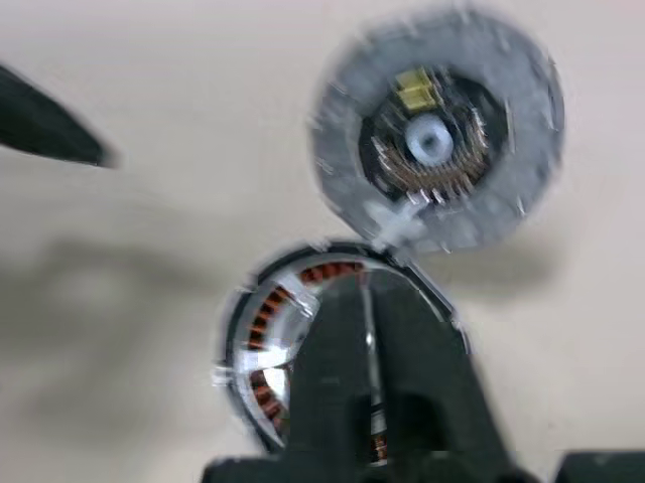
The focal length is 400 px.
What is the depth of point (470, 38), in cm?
11.7
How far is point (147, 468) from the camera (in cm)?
13.7
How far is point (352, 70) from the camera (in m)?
0.127
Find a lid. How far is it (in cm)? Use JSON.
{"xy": [437, 123], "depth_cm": 12.9}
